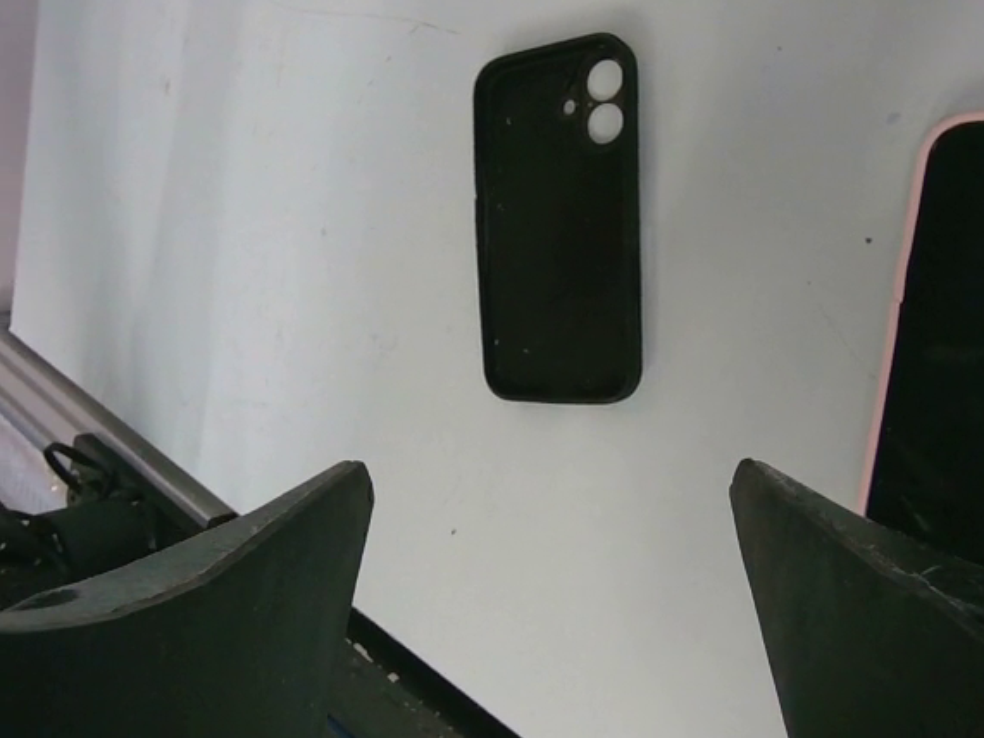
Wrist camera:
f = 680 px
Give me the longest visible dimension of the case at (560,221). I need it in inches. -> 6 inches
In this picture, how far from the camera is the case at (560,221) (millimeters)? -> 299 millimeters
